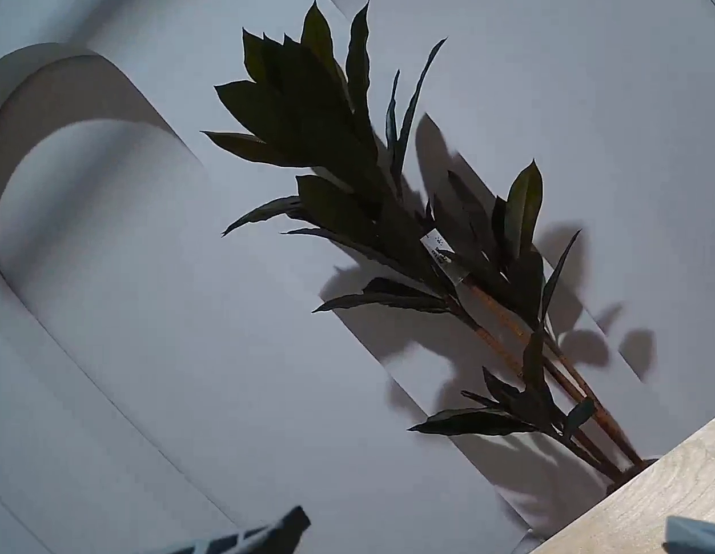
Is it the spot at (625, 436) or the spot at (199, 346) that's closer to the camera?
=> the spot at (625, 436)
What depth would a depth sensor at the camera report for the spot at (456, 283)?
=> roughly 1.21 meters
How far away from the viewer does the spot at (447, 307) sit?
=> roughly 1.26 meters
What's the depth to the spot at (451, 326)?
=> roughly 1.39 meters
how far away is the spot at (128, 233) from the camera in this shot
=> roughly 1.73 meters
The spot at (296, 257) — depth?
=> roughly 1.47 meters
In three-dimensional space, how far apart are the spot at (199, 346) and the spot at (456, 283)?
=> roughly 0.88 meters
